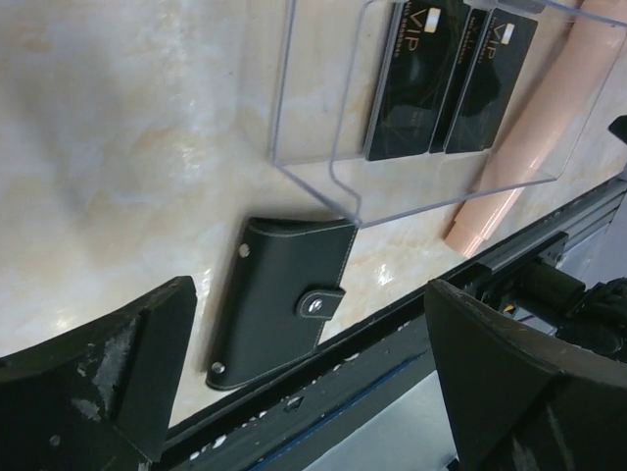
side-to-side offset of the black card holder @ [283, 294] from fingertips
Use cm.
left: 1.3 cm
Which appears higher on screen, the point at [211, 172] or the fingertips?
the point at [211, 172]
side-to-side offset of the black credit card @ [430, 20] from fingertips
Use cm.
right: 6.3 cm
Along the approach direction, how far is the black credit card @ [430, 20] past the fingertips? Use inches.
~5.6 in
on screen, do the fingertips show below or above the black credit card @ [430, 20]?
below
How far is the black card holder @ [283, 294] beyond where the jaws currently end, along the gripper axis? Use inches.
~1.8 in
